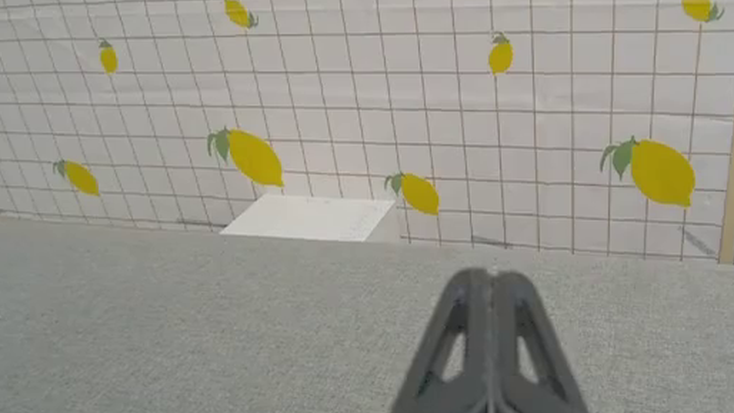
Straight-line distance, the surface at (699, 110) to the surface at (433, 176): 36.1 centimeters.
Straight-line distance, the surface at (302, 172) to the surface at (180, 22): 26.5 centimeters.
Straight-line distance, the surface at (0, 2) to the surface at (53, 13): 9.3 centimeters.
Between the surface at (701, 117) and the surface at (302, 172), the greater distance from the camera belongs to the surface at (302, 172).
